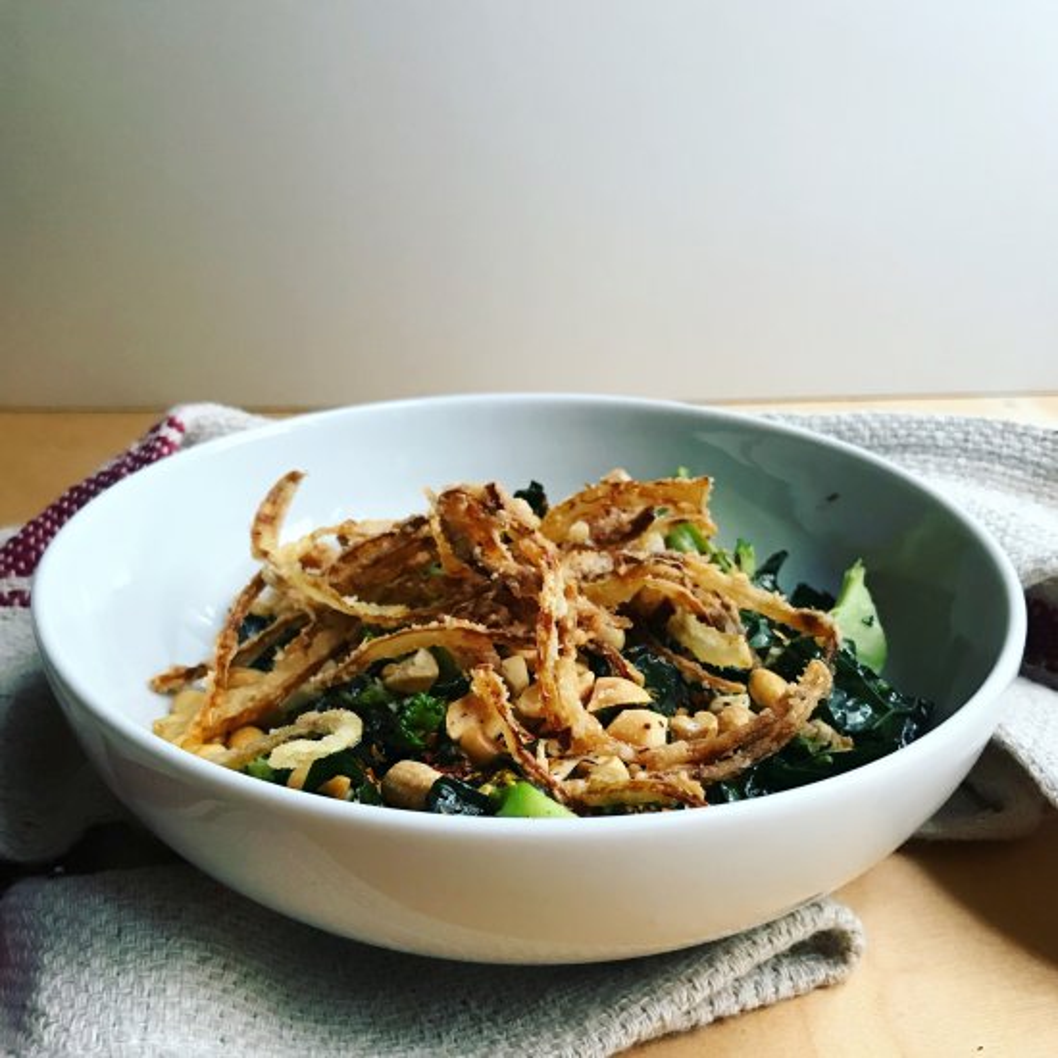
- Compute the real length of the bowl rim seen at (516, 824). In cm, please. Answer in JSON.
- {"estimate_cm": 18.5}
- The bowl rim seen at (516, 824) is how far from the camera (cm)? Answer in JSON.
- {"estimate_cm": 35.8}
